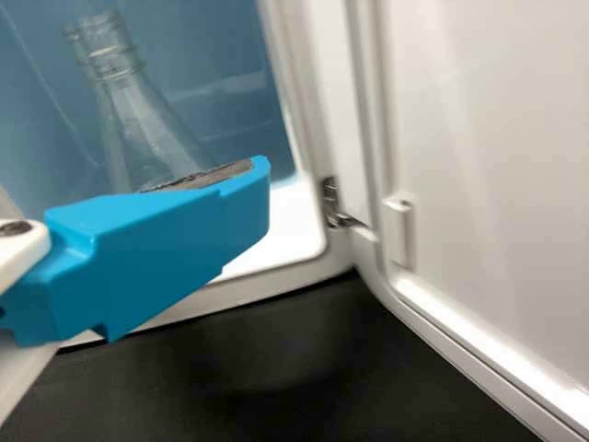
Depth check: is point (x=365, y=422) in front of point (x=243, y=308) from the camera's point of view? Yep.
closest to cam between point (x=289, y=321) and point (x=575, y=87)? It looks like point (x=575, y=87) is nearer.
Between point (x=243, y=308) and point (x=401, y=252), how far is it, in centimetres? It's about 11.4 centimetres.
